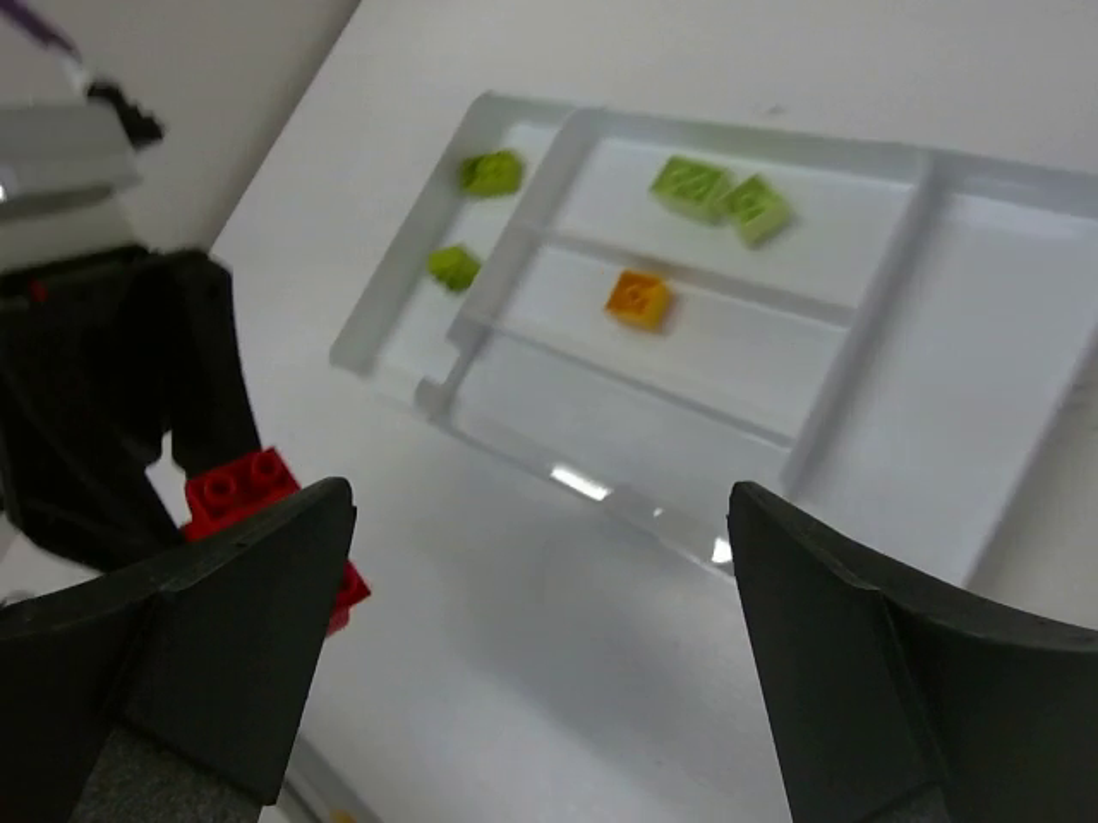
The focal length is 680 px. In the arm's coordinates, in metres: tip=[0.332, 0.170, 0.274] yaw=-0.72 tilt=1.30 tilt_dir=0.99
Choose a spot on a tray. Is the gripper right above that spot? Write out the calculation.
Tray: at (875, 364)
Where the gripper would land: (778, 609)
Offset right in the picture ≈ 0.069 m
Offset up in the picture ≈ 0.129 m
Picture right, in the arm's axes = (cos(yaw), sin(yaw)) = (cos(-0.72), sin(-0.72)) = (0.752, -0.659)
Picture up, in the arm's axes = (-sin(yaw), cos(yaw)) = (0.659, 0.752)
Move = offset right × picture right + offset up × picture up = 0.069 × (0.752, -0.659) + 0.129 × (0.659, 0.752) = (0.137, 0.052) m
Target = tip + move = (0.332, 0.170) + (0.137, 0.052) = (0.469, 0.222) m
Length of the move = √(0.137² + 0.052²) = 0.147 m
Lined up (within 0.02 m)? 0.147 ≥ 0.02, so no
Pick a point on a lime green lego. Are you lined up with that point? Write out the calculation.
Lime green lego: at (692, 187)
Where the gripper would land: (778, 609)
Offset right in the picture ≈ -0.020 m
Offset up in the picture ≈ 0.272 m
Picture right, in the arm's axes = (cos(yaw), sin(yaw)) = (cos(-0.72), sin(-0.72)) = (0.752, -0.659)
Picture up, in the arm's axes = (-sin(yaw), cos(yaw)) = (0.659, 0.752)
Move = offset right × picture right + offset up × picture up = -0.020 × (0.752, -0.659) + 0.272 × (0.659, 0.752) = (0.164, 0.218) m
Target = tip + move = (0.332, 0.170) + (0.164, 0.218) = (0.496, 0.388) m
Length of the move = √(0.164² + 0.218²) = 0.273 m
Lined up (within 0.02 m)? 0.273 ≥ 0.02, so no
